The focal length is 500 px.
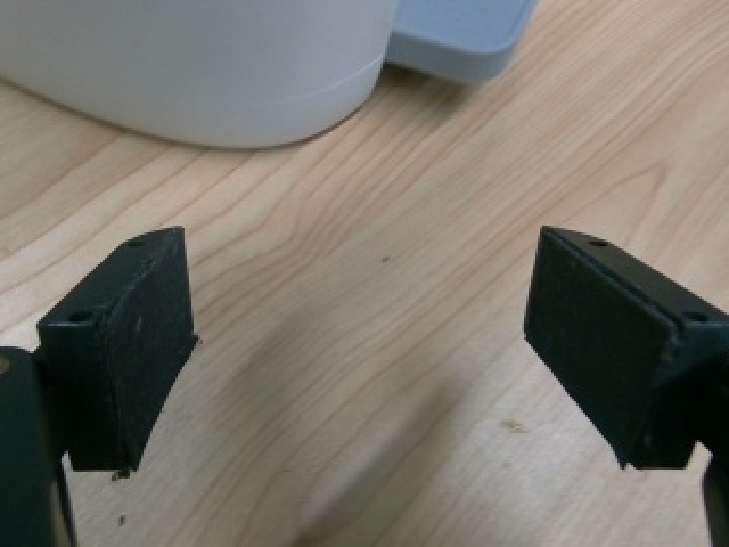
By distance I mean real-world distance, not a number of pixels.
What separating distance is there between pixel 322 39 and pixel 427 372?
0.084m

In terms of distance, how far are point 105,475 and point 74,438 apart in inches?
1.63

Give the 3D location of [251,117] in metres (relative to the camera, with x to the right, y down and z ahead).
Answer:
(-0.031, -0.042, 0.132)

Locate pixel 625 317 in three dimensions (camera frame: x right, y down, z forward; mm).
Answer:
(40, 7, 80)

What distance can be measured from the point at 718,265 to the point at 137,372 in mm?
159

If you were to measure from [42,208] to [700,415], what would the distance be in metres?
0.153

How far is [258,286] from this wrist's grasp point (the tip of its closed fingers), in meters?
0.034

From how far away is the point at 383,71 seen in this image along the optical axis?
0.169 meters

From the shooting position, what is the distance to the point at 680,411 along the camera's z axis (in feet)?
0.248

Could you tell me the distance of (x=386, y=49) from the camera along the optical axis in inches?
5.45

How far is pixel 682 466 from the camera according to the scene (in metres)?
0.078

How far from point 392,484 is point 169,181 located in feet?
0.331

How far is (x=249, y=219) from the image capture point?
137 millimetres

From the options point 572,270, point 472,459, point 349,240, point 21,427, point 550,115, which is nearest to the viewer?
point 21,427

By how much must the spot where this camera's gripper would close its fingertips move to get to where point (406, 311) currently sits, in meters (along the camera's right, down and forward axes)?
(0.010, 0.008, 0.019)

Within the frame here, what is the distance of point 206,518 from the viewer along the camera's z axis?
0.103 metres

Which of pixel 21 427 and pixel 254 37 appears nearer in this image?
pixel 21 427

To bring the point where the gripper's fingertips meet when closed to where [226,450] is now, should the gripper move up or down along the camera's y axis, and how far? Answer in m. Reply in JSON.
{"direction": "down", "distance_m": 0.038}

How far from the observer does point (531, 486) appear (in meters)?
0.116

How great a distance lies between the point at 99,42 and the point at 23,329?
0.073m

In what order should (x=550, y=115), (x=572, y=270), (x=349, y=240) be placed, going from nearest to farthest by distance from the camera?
(x=572, y=270) < (x=349, y=240) < (x=550, y=115)

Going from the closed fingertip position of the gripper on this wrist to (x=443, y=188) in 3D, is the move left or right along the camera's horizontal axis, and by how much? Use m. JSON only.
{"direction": "right", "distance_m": 0.022}

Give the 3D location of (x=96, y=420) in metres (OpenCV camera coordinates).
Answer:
(-0.039, 0.022, 0.069)

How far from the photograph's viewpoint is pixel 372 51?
13.2cm

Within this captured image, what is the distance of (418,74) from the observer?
171 mm

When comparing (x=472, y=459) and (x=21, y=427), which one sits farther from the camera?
(x=472, y=459)

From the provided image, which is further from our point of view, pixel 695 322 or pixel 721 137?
pixel 721 137
